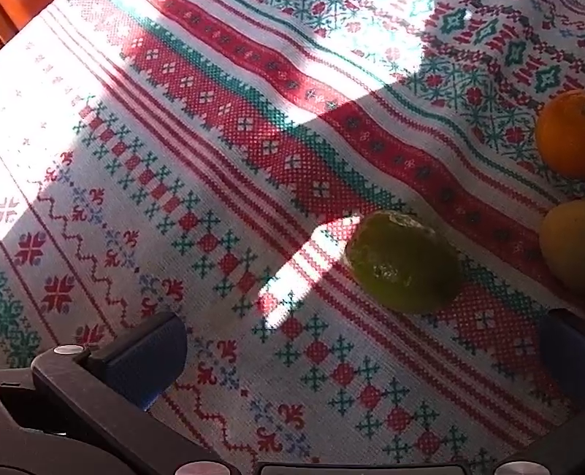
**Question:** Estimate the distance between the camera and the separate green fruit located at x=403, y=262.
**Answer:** 149 mm.

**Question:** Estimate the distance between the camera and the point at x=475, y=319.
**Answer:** 161 mm.

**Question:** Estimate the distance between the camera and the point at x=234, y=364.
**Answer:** 169 mm.

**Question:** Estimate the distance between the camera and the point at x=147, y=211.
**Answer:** 203 mm.

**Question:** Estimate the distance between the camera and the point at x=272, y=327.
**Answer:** 172 mm.

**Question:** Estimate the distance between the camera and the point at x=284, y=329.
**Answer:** 171 mm.

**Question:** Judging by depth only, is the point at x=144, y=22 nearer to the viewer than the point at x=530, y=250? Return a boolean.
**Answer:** False

